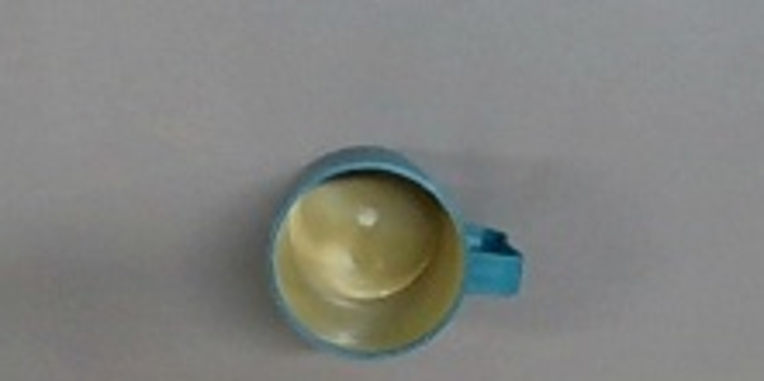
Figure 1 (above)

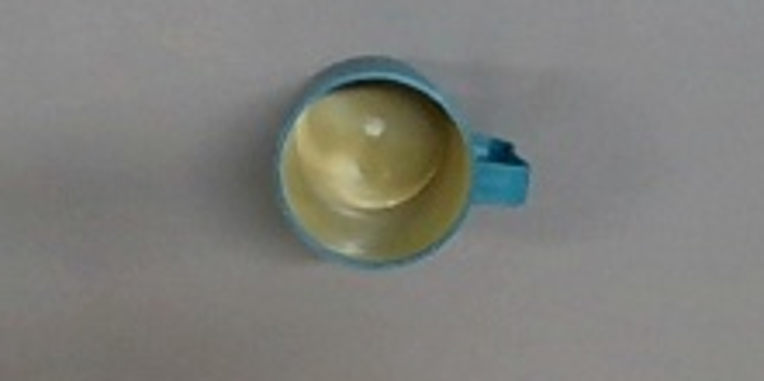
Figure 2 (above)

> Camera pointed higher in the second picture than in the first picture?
no
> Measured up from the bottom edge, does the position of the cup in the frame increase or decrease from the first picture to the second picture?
increase
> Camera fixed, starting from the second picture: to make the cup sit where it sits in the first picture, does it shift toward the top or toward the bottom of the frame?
toward the bottom
